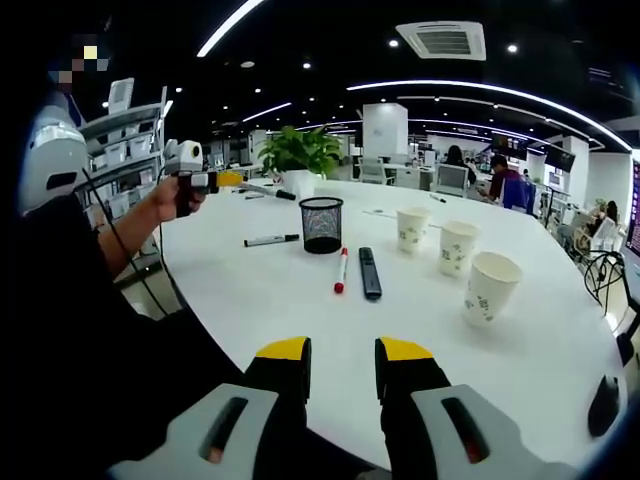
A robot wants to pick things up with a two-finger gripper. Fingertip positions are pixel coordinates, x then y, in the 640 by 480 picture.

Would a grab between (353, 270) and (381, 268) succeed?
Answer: Yes

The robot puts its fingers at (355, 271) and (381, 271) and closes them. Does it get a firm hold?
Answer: Yes

